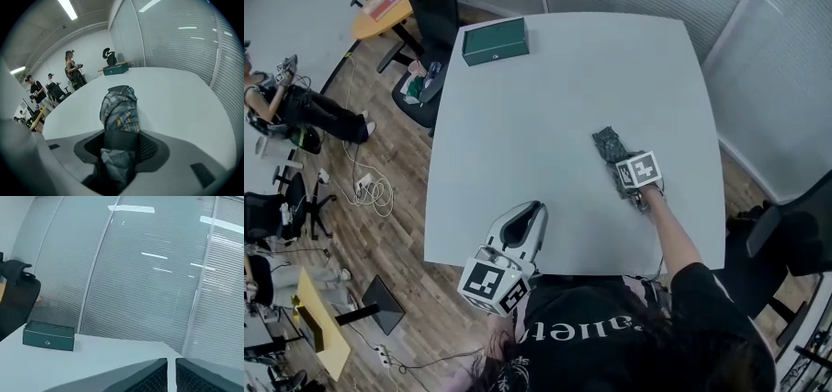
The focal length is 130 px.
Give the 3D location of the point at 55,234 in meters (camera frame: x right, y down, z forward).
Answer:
(-0.942, -0.777, 1.753)

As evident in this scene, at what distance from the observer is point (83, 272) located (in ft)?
4.859

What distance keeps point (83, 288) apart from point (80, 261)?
12.04 inches

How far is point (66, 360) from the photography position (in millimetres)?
543

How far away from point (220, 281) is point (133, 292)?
78.9 centimetres

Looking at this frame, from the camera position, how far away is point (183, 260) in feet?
3.437

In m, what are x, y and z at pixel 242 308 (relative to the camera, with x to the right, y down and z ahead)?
(0.988, 0.129, 0.792)

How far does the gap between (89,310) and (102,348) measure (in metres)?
0.728

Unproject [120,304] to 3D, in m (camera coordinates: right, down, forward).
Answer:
(-0.018, 0.098, 1.265)

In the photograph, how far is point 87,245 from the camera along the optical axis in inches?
58.95

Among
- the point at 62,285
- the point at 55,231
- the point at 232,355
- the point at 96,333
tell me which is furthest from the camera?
the point at 55,231

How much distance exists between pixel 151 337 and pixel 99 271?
829 millimetres

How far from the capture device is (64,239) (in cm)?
165.9

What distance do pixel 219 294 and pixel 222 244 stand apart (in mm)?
472

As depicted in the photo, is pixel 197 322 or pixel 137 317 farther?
pixel 137 317

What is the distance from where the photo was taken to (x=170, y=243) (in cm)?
111.0

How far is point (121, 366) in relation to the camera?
57.5cm

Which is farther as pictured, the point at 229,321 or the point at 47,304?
the point at 47,304

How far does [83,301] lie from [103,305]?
24.1 cm

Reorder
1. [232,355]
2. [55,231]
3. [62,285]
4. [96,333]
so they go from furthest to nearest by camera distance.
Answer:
[55,231], [62,285], [96,333], [232,355]

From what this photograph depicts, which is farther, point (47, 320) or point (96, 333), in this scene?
point (47, 320)

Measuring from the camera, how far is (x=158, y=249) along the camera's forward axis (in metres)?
1.153

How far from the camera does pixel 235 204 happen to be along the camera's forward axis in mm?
848
